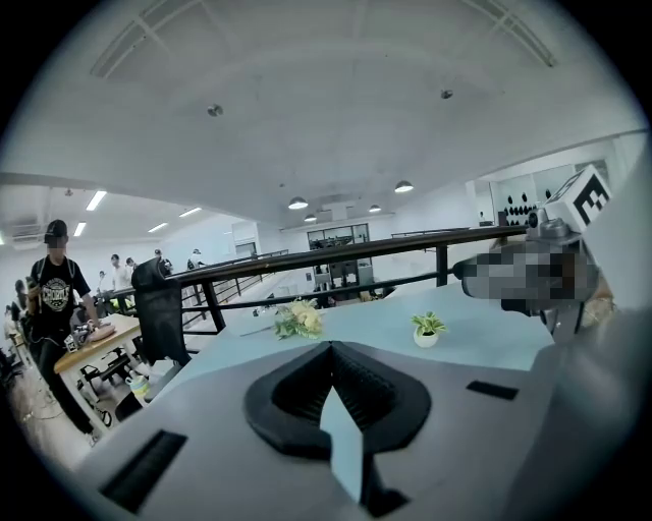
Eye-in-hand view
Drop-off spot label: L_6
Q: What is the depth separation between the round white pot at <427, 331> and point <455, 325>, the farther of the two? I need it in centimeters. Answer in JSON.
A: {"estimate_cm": 5.5}
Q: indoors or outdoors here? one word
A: Indoors
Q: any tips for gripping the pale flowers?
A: Grip gently, don't crush the petals.
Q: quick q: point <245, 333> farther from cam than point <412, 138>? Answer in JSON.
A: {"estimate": false}
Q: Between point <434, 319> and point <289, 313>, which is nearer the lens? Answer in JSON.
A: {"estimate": "point <434, 319>"}
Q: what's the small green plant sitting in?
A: The small green plant is in a round white pot.
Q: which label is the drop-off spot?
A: The drop-off spot is labelled L_6.
